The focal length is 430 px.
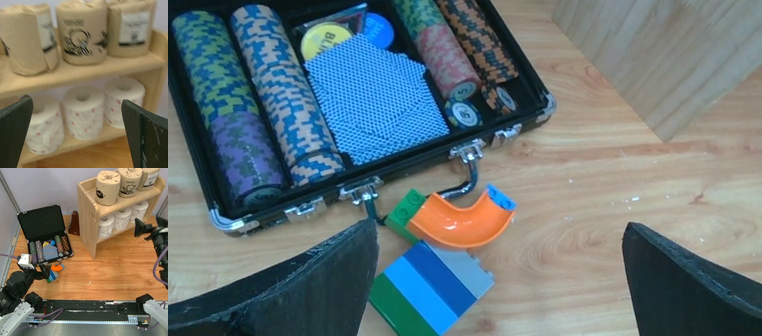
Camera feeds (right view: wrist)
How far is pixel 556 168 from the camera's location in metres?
0.42

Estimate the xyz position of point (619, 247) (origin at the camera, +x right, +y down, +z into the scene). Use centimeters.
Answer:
(14.7, 7.6, 39.5)

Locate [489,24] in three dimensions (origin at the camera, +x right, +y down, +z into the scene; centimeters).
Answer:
(2.7, -15.0, 45.2)

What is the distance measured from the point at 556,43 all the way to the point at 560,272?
0.27 meters

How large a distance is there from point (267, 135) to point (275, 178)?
1.80 inches

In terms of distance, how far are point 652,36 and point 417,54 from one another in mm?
230

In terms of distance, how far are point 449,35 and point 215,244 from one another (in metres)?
0.27

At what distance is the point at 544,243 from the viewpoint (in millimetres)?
385

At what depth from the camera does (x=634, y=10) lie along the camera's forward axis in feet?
1.34

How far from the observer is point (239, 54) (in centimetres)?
38.8

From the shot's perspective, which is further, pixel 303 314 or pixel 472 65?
pixel 472 65

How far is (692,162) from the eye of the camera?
0.45m

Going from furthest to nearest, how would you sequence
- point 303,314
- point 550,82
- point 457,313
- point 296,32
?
point 550,82 → point 296,32 → point 457,313 → point 303,314

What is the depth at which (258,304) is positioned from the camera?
81 millimetres

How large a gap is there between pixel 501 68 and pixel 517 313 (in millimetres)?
227

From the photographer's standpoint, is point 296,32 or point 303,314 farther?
point 296,32

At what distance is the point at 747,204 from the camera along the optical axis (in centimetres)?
44.0

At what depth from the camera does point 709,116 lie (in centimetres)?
48.7

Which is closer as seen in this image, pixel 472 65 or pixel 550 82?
pixel 472 65

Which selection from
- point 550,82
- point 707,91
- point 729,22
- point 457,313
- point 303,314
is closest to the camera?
point 303,314

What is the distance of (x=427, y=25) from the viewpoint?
41.4 cm

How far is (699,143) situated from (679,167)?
0.05 metres

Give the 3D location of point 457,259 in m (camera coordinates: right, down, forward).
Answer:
(-0.005, 0.071, 0.336)
